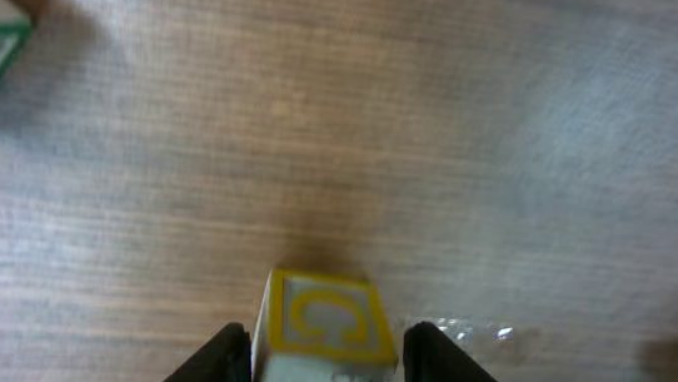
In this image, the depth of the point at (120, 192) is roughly 9.6 cm.
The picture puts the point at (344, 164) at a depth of 10.0 cm.
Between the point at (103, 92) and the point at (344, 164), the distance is 5.6 cm.
